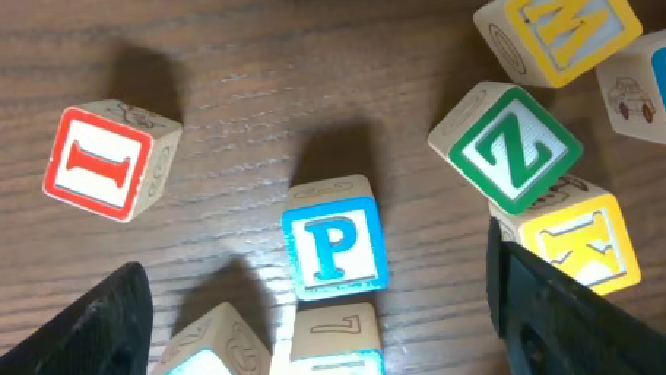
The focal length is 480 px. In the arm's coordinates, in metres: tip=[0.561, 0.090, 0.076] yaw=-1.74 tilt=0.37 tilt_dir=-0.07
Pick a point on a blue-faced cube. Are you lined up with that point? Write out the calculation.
Blue-faced cube: pixel (333, 232)
Spot straight below the gripper: (314, 226)
Offset right in the picture: about 0.005 m
Offset up in the picture: about -0.002 m
Picture right, in the arm's axes = (cos(yaw), sin(yaw)) = (cos(-1.74), sin(-1.74)) = (-0.168, -0.986)
Picture up, in the arm's axes = (-sin(yaw), cos(yaw)) = (0.986, -0.168)
Move = offset right * picture right + offset up * picture up = 0.005 * (-0.168, -0.986) + (-0.002) * (0.986, -0.168) = (-0.003, -0.005) m
New position = tip + move = (0.561, 0.090) + (-0.003, -0.005) = (0.558, 0.085) m
Distance to move = sqrt((-0.003)^2 + (-0.005)^2) = 0.006 m
Lined up (within 0.02 m)? 0.006 < 0.02, so yes
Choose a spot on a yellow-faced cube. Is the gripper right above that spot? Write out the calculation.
Yellow-faced cube: pixel (570, 229)
Spot straight below the gripper: (314, 226)
Offset right in the picture: about 0.076 m
Offset up in the picture: about 0.000 m
Picture right, in the arm's axes = (cos(yaw), sin(yaw)) = (cos(-1.74), sin(-1.74)) = (-0.168, -0.986)
Picture up, in the arm's axes = (-sin(yaw), cos(yaw)) = (0.986, -0.168)
Move = offset right * picture right + offset up * picture up = 0.076 * (-0.168, -0.986) + 0.000 * (0.986, -0.168) = (-0.013, -0.075) m
New position = tip + move = (0.561, 0.090) + (-0.013, -0.075) = (0.548, 0.015) m
Distance to move = sqrt((-0.013)^2 + (-0.075)^2) = 0.076 m
Lined up (within 0.02 m)? 0.076 >= 0.02, so no
